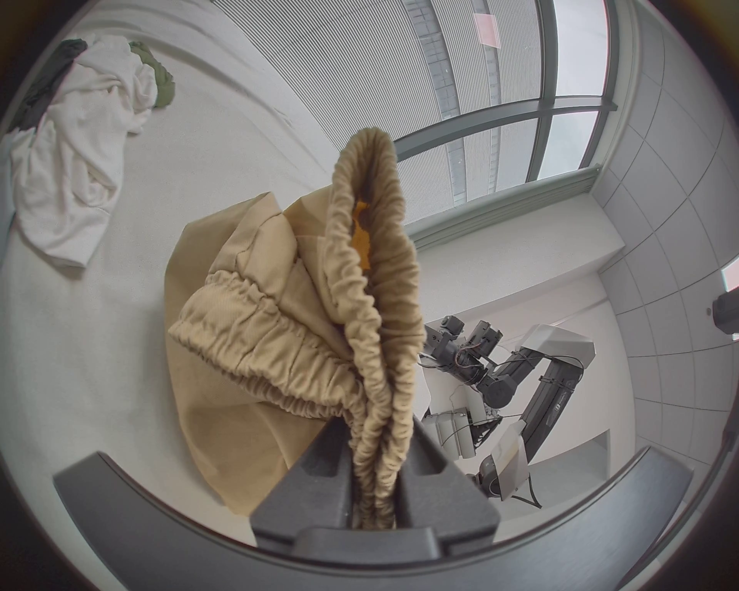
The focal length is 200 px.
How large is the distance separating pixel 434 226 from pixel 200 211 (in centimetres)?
180.9

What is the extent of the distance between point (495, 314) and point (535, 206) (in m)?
1.38

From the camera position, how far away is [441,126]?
1.03 meters

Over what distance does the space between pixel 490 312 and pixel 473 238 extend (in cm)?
88.2

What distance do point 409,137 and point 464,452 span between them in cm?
311.5

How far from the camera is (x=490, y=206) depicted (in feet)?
5.17

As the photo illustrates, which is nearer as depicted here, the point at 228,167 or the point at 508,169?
the point at 228,167

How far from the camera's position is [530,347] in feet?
0.96

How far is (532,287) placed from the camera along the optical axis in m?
1.69

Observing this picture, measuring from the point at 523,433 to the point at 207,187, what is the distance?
65.6cm

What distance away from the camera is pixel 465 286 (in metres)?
1.85

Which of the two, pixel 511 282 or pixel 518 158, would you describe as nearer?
pixel 518 158

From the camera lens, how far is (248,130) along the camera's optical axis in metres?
0.29

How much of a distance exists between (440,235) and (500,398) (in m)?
1.80

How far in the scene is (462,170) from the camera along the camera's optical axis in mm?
1322

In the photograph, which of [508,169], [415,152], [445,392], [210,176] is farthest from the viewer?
[445,392]

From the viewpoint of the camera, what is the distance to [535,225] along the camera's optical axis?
1.66m

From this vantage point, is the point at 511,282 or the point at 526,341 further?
the point at 511,282

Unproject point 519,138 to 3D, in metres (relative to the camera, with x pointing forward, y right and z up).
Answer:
(1.073, 1.194, 1.252)

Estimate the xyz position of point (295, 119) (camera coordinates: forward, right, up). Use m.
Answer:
(0.536, -0.261, 0.625)

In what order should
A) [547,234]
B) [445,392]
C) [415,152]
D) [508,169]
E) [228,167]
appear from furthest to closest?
[445,392] → [547,234] → [508,169] → [415,152] → [228,167]

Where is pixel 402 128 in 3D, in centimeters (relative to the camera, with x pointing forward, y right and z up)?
(107.1, 22.2, 110.9)

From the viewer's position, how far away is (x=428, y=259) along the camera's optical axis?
2.01 m
